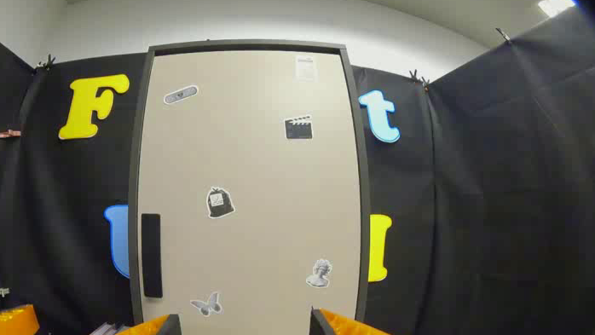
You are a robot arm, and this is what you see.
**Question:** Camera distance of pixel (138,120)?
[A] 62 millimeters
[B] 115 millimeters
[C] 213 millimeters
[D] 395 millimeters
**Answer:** [D]

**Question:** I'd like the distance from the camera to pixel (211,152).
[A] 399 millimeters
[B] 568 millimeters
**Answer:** [A]

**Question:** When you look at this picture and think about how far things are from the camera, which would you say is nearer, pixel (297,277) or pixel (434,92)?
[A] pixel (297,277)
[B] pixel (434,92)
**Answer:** [A]

